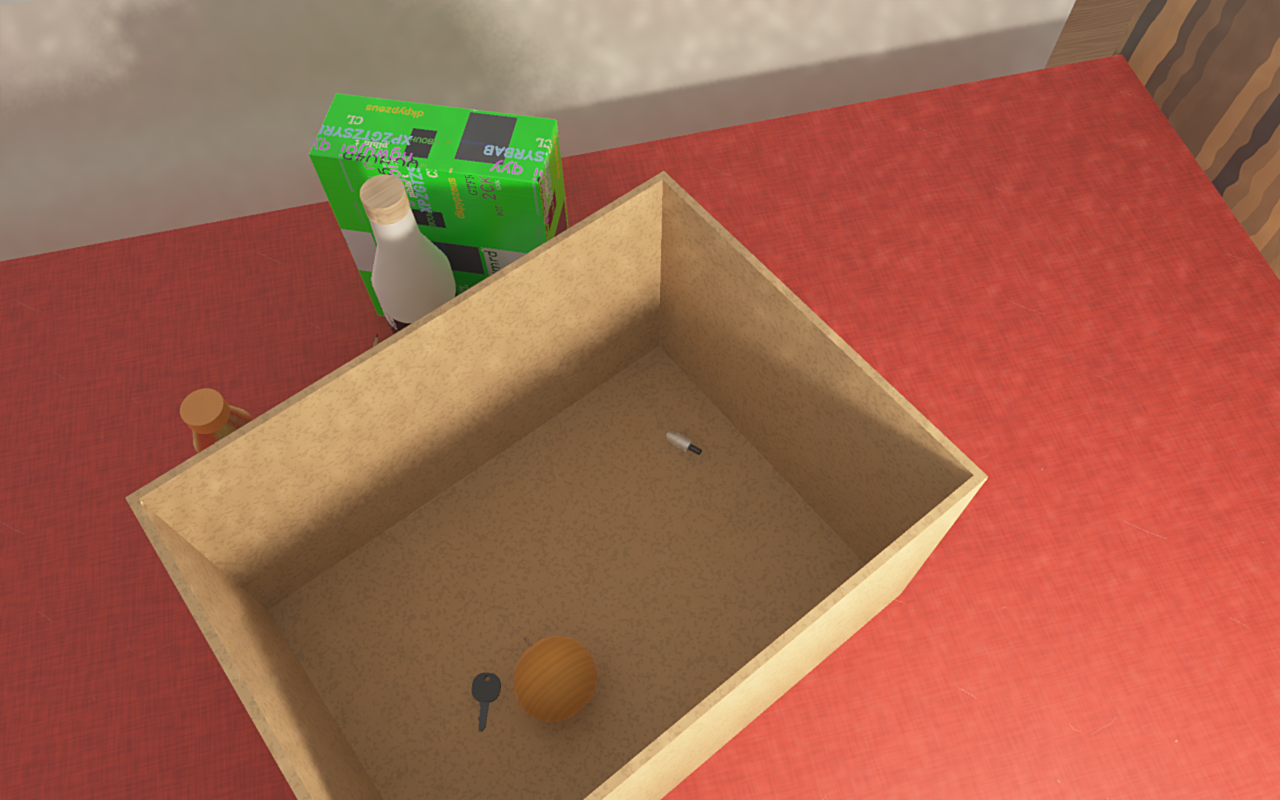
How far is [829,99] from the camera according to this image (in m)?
1.175

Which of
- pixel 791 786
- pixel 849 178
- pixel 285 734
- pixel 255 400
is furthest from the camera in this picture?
pixel 849 178

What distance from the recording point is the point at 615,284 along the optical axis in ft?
2.403

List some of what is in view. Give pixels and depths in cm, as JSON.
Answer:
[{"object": "key", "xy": [485, 694], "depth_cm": 70.9}, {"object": "box", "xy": [448, 179], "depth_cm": 69.8}]

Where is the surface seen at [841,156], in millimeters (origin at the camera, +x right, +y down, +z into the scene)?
(204, -246, 973)

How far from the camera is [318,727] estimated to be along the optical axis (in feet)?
2.039

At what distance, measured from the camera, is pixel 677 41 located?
1042 millimetres

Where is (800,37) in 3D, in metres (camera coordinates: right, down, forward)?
(0.180, -0.407, 1.079)

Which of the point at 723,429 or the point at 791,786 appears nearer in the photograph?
the point at 791,786

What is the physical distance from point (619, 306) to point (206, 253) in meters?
0.432

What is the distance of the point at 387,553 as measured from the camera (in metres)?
0.767

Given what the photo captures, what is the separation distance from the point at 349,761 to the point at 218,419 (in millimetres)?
253

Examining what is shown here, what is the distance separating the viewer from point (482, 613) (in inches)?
29.23

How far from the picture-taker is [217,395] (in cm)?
68.4

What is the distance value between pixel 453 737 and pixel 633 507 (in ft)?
0.728

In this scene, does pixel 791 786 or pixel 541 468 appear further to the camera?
pixel 541 468

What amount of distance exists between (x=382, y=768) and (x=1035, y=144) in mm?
839

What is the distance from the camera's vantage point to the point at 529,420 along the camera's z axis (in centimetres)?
80.1
